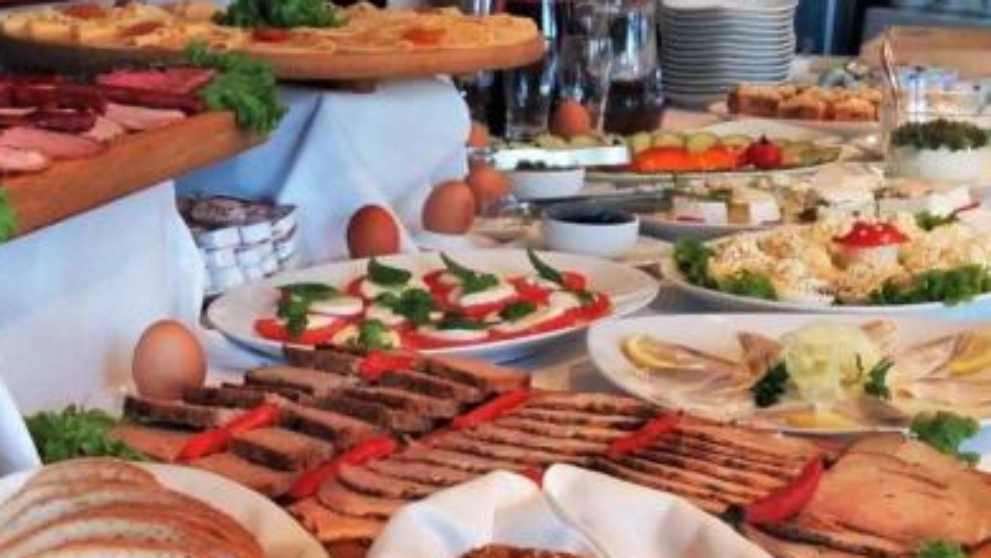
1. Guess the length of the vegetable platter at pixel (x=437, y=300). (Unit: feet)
1.1 feet
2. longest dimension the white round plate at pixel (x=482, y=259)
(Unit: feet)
1.1 feet
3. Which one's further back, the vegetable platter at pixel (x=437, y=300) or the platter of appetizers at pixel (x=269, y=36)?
The platter of appetizers
